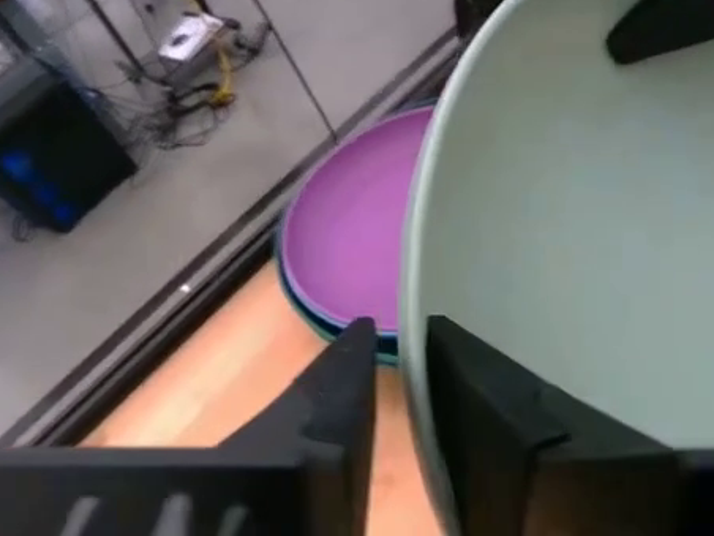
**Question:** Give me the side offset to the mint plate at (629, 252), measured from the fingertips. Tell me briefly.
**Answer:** Estimate: 7.5 cm to the right.

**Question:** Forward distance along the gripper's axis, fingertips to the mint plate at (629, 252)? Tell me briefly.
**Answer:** About 4.9 cm, forward only.

